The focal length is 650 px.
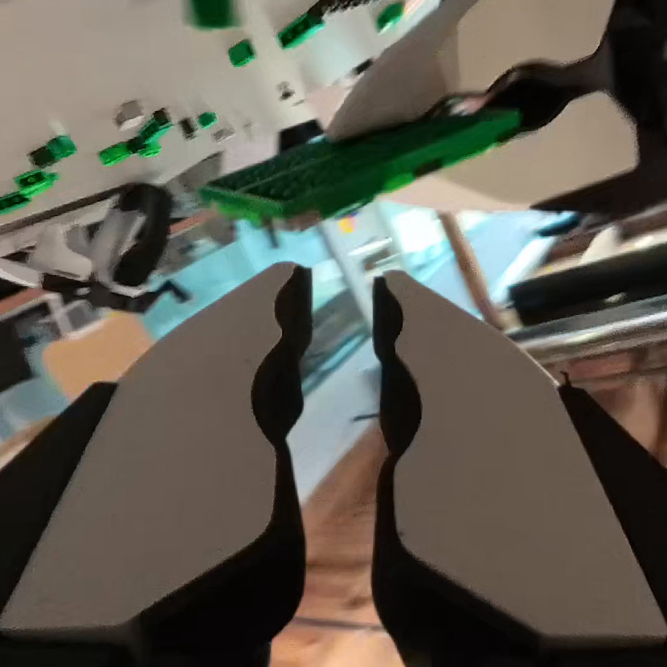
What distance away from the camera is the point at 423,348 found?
101 mm

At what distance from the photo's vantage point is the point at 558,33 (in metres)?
0.160

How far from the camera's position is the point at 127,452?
3.28 inches

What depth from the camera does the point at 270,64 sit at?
337mm

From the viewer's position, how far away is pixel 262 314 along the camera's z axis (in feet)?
0.357
